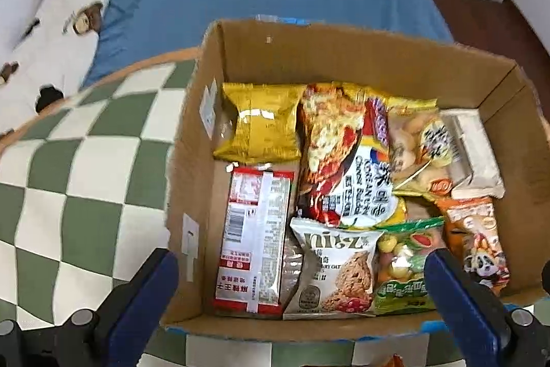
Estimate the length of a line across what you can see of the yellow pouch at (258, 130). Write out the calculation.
Actual size ≈ 8.0 cm
Edges: (255, 165), (263, 84)
Apparent size = √((263 − 255)² + (165 − 84)²) = 81 px
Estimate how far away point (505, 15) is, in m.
1.675
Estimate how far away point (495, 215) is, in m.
0.316
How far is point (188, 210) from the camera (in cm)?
22.6
